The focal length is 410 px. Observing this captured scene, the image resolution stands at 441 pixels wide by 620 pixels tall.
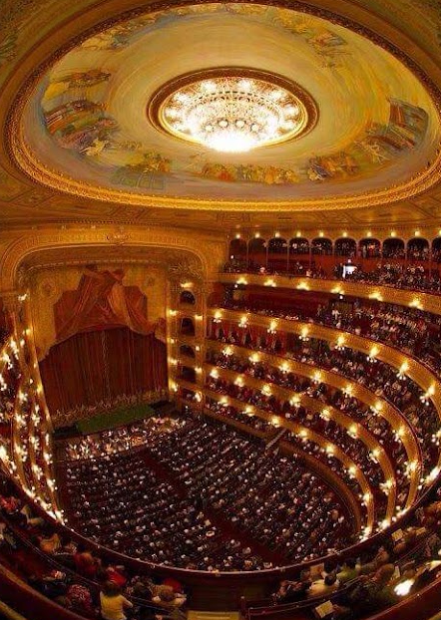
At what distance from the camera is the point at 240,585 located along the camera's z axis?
7088 millimetres

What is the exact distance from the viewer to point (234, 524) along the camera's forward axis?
51.0ft

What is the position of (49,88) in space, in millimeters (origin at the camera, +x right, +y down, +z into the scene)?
(-3324, -4312, 8009)

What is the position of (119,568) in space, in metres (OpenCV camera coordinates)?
(-1.78, 4.57, 7.10)

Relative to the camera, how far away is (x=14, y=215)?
49.5 ft

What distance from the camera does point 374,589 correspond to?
5244mm

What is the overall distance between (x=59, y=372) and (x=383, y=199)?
754 inches

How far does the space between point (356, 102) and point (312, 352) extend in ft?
52.4

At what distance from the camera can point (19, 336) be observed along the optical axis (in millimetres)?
19304

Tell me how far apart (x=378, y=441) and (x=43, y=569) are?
13.4 m

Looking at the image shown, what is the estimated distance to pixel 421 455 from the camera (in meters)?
12.1

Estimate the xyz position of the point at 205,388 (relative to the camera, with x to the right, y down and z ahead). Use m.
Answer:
(-0.98, 5.00, 25.84)

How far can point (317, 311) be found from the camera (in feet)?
76.4

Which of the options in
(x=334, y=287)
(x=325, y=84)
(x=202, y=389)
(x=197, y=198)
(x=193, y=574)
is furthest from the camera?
(x=202, y=389)

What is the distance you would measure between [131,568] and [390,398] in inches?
489

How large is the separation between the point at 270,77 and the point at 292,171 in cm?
498

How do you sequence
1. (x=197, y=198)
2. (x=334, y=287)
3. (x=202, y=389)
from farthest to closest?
(x=202, y=389)
(x=334, y=287)
(x=197, y=198)

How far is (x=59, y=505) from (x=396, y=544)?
14.1 meters

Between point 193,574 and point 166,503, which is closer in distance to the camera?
point 193,574

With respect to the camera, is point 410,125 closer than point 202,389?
Yes

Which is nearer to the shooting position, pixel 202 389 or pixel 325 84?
pixel 325 84

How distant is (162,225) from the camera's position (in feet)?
71.8

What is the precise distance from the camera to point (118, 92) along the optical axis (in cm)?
895
